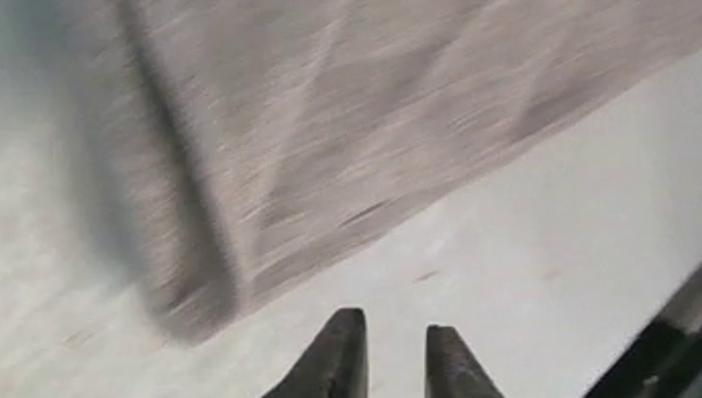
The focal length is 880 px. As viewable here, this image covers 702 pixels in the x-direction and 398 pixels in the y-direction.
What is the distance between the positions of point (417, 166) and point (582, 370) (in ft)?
0.48

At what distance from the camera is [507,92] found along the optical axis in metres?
0.25

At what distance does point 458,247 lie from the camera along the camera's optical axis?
0.27 meters

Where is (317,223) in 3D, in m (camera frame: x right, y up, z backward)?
(-0.008, -0.006, -0.221)

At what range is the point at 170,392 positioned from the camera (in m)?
0.21

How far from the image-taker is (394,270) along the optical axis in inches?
9.85

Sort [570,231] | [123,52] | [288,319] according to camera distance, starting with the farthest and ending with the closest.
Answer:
[570,231] > [288,319] > [123,52]

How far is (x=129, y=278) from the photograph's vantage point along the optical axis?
195 millimetres

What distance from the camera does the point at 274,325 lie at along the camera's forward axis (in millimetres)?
228

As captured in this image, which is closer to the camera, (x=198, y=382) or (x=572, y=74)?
(x=198, y=382)

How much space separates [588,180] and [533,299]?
1.78 inches

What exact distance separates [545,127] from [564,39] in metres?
0.03

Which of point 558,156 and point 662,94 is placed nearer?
point 558,156

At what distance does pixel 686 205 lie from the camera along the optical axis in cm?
35.0

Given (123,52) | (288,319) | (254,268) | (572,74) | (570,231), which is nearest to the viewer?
(123,52)

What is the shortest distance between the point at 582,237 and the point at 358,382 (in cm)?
20.8

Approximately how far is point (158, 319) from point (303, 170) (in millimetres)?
49

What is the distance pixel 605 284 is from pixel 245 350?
0.16 metres

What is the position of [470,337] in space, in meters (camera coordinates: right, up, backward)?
(0.039, -0.046, -0.284)

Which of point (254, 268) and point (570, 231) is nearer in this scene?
point (254, 268)

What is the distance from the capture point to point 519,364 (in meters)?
0.31

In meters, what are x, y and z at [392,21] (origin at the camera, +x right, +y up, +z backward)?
(0.011, 0.044, -0.219)

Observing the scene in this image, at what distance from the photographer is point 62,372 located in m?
0.19
